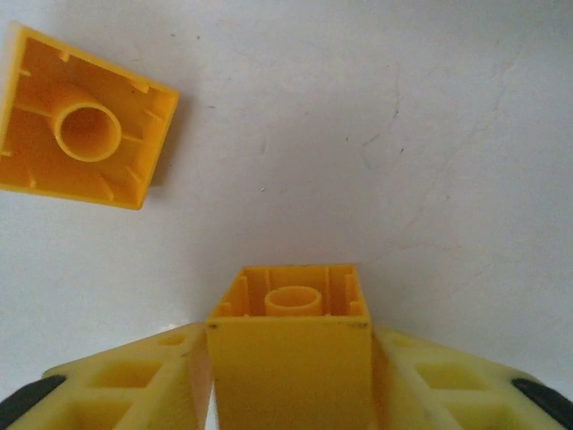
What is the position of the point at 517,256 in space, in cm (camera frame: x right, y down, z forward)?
(6.0, 1.1, 9.0)

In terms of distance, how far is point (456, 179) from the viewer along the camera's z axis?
8.8 centimetres

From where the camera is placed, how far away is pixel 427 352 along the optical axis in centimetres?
7.4

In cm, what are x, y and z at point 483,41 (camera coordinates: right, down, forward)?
(4.6, -4.0, 8.1)

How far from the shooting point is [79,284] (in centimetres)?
10.6

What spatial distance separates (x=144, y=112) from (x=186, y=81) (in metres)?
0.014

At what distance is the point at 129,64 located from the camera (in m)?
0.092

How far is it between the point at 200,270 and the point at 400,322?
0.058m

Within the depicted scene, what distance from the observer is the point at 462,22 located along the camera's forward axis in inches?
3.19

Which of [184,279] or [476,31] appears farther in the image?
[184,279]

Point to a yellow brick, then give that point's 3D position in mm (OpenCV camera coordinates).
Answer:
(291, 359), at (1, 28, 68)

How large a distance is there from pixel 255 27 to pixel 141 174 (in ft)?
0.151

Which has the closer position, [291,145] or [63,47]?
[63,47]

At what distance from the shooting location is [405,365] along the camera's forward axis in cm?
6.9

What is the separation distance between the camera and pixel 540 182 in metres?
0.086

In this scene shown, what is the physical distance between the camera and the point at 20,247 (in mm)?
106
